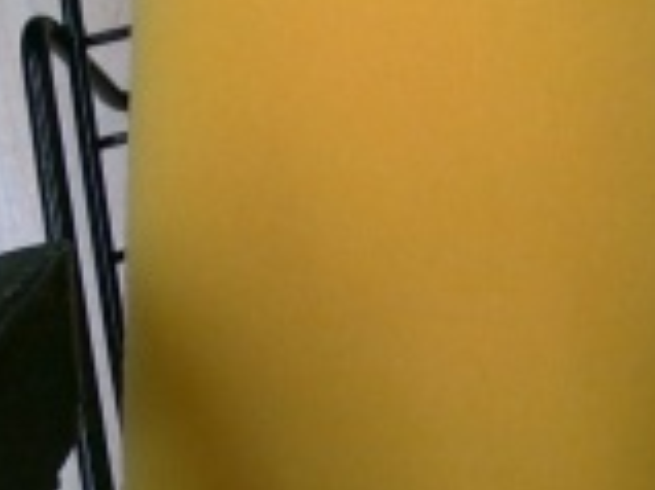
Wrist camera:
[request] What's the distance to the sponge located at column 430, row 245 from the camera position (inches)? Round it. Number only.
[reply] 4
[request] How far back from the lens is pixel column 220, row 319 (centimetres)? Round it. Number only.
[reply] 10
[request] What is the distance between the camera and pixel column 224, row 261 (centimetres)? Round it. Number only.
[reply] 10
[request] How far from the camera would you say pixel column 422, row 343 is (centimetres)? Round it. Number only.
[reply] 10
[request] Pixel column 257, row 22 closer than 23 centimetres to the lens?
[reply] Yes
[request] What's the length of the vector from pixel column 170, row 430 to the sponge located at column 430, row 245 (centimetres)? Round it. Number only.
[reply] 3
